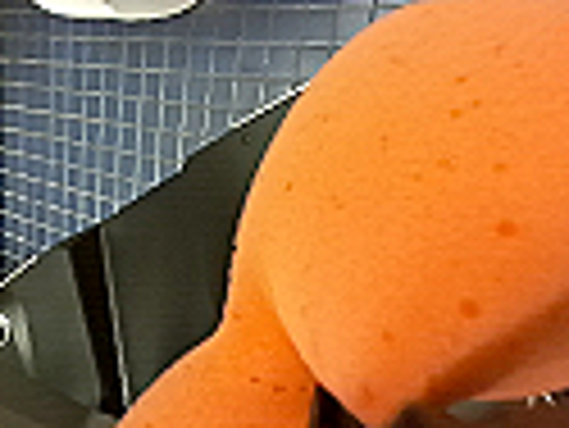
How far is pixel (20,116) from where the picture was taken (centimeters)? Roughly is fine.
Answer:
I'd say 90 centimeters.
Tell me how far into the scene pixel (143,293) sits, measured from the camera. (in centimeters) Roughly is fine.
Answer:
The camera is 45 centimeters from pixel (143,293).
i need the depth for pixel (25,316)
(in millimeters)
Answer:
It's roughly 515 millimeters from the lens.
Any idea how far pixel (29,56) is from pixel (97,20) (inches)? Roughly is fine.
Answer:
Around 9 inches, point to point.
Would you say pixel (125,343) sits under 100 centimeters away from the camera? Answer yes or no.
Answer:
Yes
